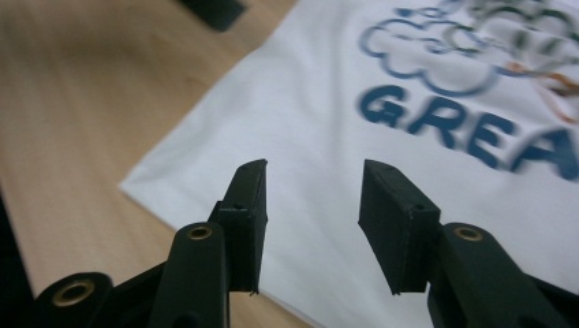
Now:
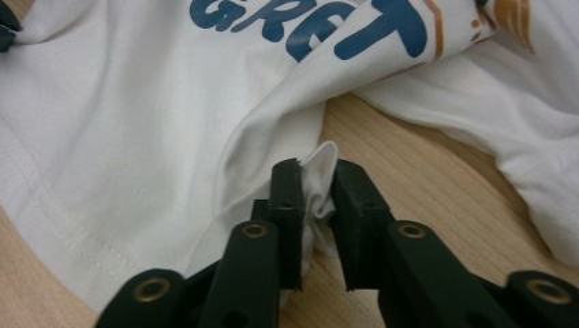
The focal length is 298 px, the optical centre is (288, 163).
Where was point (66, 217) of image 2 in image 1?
hidden
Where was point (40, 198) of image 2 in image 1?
hidden
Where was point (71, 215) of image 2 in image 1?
hidden
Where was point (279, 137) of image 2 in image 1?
hidden
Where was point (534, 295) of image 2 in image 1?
on the gripper
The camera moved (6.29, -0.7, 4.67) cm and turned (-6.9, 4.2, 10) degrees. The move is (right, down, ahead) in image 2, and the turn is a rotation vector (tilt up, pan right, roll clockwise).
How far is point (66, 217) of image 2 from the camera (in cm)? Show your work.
Same point in image 1: hidden, so can't triangulate
Depth ≈ 11.0 cm
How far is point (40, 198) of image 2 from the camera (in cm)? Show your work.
Same point in image 1: hidden, so can't triangulate
Depth ≈ 11.3 cm
